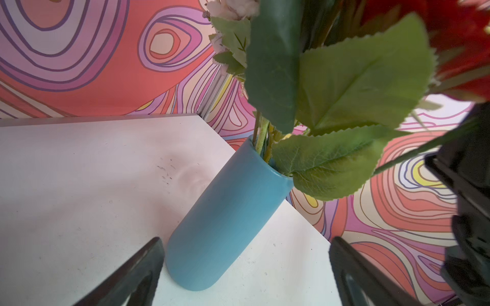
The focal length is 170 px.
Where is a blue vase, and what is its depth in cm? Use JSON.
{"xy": [233, 208], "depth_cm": 18.4}
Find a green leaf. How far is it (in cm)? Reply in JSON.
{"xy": [330, 162], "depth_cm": 13.0}
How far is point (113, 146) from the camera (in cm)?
34.1
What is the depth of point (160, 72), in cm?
45.8
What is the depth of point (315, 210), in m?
0.63
